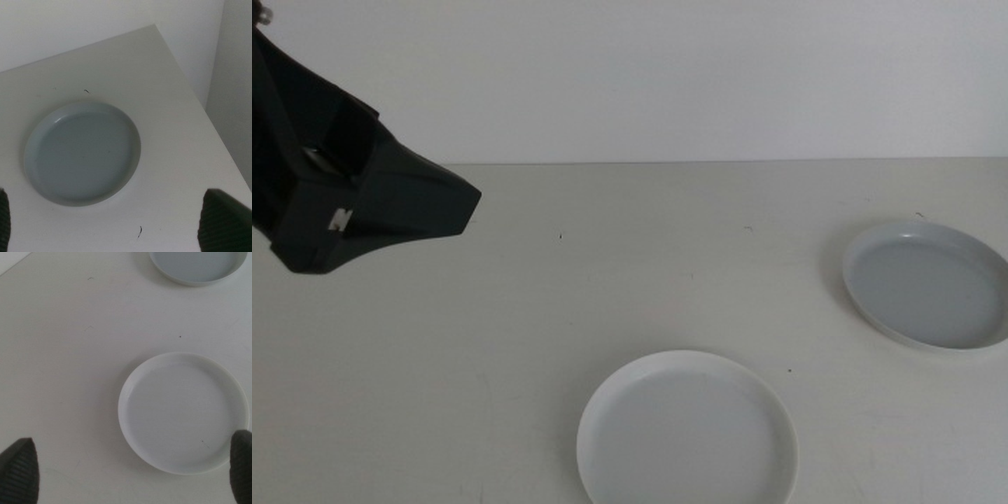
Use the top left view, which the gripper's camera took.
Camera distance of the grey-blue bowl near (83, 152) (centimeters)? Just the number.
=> 50.1
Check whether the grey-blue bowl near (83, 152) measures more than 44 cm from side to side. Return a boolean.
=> False
